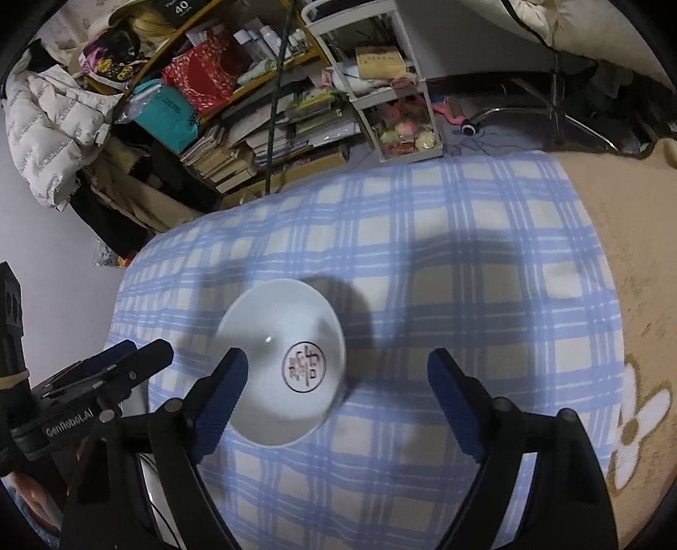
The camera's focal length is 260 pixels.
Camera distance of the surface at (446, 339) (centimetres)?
15.3 cm from the camera.
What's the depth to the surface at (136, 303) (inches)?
I'd say 15.4 in.
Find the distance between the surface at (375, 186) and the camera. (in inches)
It's about 9.6 in away.
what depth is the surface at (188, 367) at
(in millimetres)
258 mm.
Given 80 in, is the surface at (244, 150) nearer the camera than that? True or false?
True.
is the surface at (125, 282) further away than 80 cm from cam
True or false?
False.
